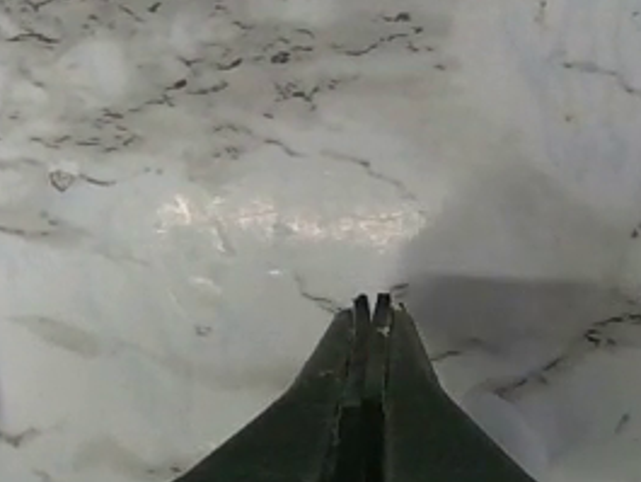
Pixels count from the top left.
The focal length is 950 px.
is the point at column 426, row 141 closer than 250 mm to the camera Yes.
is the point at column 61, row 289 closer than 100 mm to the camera No.
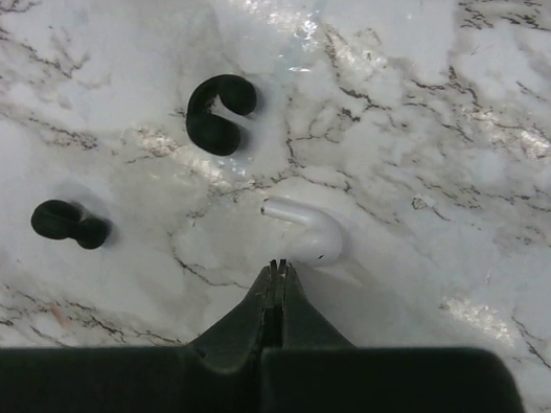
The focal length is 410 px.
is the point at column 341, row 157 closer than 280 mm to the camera Yes.
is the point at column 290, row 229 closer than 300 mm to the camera Yes.
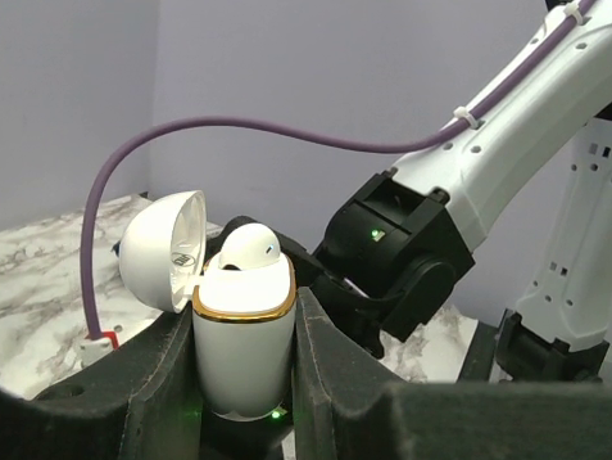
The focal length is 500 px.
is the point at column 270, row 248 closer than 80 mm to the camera No.
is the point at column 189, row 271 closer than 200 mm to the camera Yes.
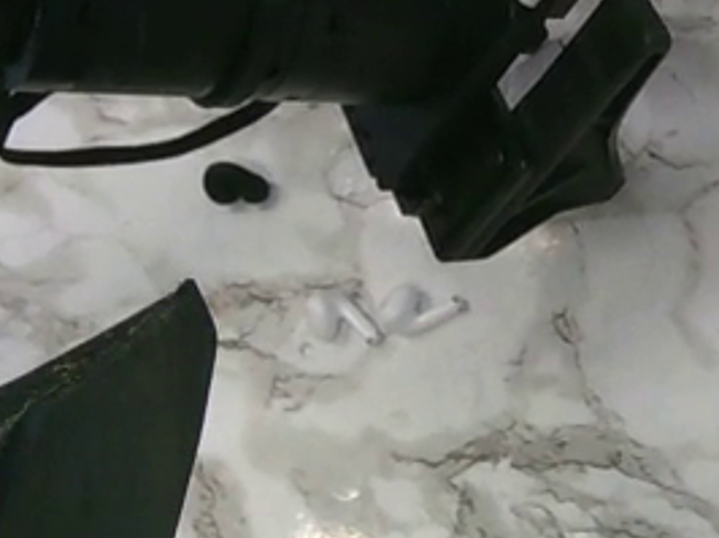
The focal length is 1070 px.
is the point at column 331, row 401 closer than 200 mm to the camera No.
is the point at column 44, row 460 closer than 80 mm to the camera No.
